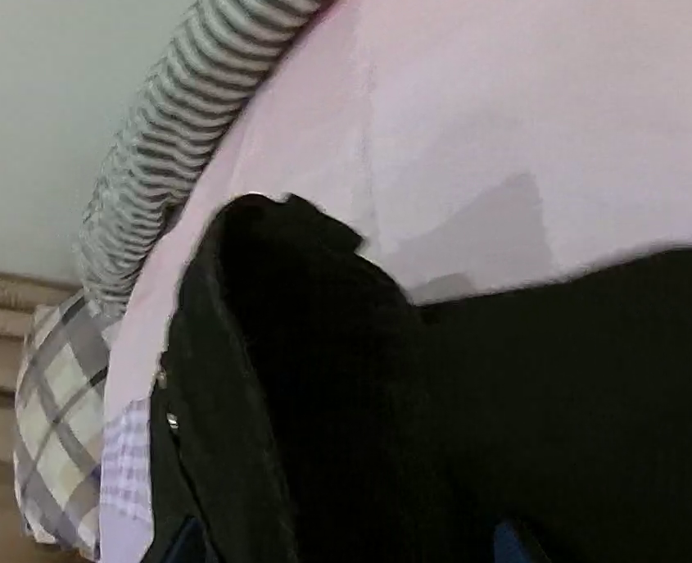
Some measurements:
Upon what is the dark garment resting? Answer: It is resting on a pale pink cloth surface.
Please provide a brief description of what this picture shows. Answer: The picture shows a dark garment with a metal fastening spread on a pale pink cloth, with striped and plaid fabric items toward the left.
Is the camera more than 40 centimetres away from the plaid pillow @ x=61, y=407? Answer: yes
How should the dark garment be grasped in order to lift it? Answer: Pinch the fabric by its edge.
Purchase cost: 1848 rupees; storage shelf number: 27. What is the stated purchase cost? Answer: The stated purchase cost is 1848 rupees.
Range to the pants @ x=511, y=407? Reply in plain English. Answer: I'd say 11.9 centimetres.
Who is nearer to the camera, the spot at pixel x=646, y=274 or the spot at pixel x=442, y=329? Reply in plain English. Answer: The spot at pixel x=646, y=274 is closest.
